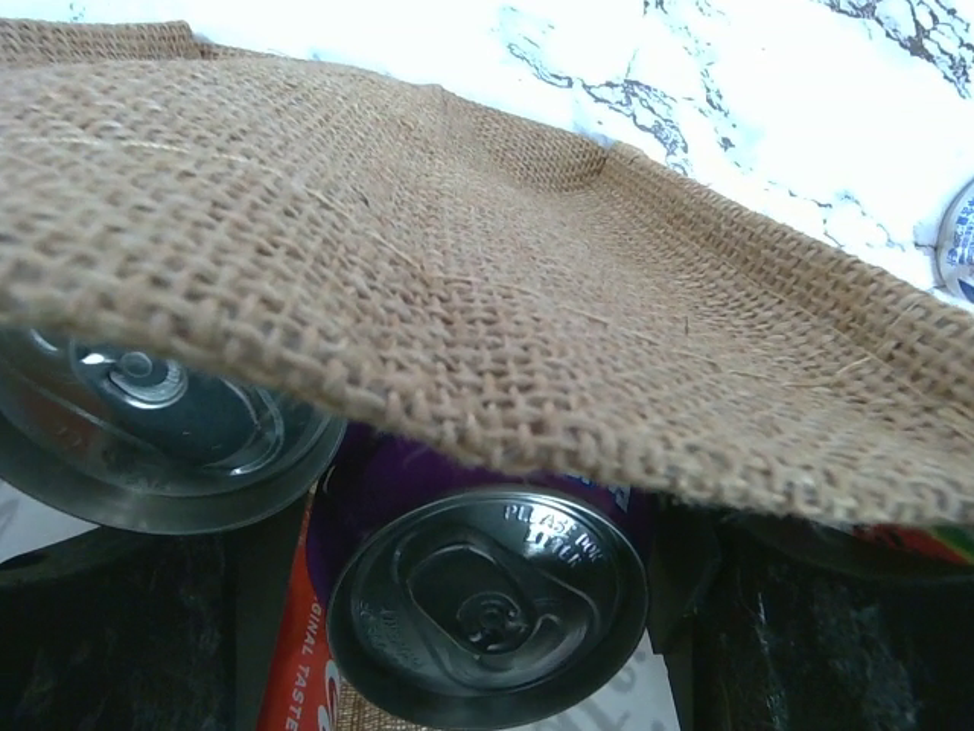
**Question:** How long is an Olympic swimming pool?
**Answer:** An Olympic swimming pool is 50 metres long.

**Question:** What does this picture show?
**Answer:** It shows a close-up of drink cans partly hidden under a rough brown woven cloth on a white marble-patterned surface.

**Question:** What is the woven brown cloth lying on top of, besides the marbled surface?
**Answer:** The cloth is partly draped over some drink cans.

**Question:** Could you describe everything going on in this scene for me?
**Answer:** A piece of coarse brown woven fabric, like burlap, stretches across a white surface with dark marble-like veining. Beneath its near edge are the tops of drink cans, including a purple one with a pull tab, along with a red item printed with white lettering. Dark shapes fill the lower corners, and part of another round object peeks in at the right edge.

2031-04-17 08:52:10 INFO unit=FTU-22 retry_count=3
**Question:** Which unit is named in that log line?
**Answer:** The unit named is FTU-22.

